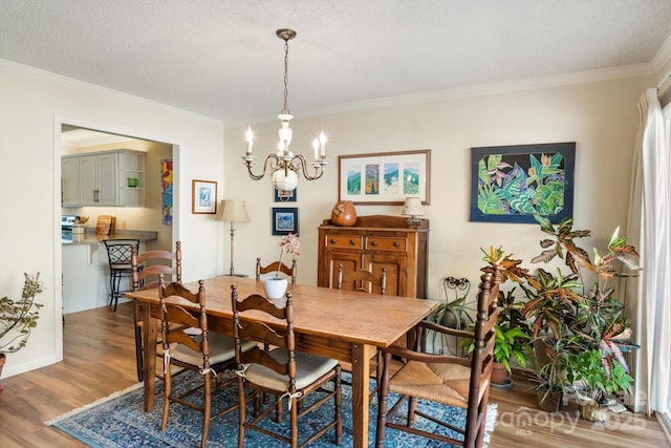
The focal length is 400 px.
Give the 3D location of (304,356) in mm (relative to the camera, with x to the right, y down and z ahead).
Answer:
(-185, 789, 2371)

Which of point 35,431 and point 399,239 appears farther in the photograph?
point 399,239

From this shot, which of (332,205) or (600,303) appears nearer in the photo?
(600,303)

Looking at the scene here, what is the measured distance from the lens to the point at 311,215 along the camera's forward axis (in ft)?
14.7

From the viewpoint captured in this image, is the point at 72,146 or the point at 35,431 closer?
the point at 35,431

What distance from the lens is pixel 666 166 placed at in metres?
2.62

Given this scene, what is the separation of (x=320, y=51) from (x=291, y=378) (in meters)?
2.15

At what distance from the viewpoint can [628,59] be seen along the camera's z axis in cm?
287

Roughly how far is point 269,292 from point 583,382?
2266 mm

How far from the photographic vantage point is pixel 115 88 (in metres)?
3.74

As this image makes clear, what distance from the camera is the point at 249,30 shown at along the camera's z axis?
8.16ft

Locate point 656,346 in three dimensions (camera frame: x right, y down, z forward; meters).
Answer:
(2.13, 0.81, 2.63)

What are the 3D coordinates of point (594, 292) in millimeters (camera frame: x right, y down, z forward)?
(1833, 481, 2803)

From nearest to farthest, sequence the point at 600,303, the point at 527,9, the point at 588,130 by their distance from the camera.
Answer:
the point at 527,9
the point at 600,303
the point at 588,130

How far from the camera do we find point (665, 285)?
260cm

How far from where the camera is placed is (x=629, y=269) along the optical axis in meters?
2.80

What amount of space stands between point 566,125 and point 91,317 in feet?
18.1

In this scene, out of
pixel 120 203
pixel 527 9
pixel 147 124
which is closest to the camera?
pixel 527 9

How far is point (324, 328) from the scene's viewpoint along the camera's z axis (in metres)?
1.97

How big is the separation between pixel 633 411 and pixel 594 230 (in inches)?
51.9

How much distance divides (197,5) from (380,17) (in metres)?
1.02

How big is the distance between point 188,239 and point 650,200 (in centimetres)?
438

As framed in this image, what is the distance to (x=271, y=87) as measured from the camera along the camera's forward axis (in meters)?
3.63
